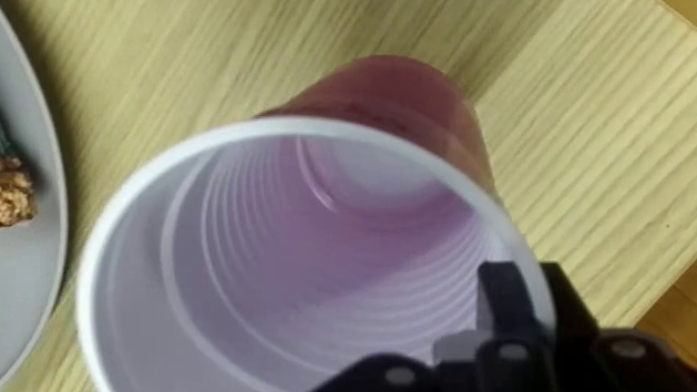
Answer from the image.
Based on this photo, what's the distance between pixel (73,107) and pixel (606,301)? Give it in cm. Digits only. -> 22.2
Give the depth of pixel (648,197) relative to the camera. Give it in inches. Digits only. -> 12.0
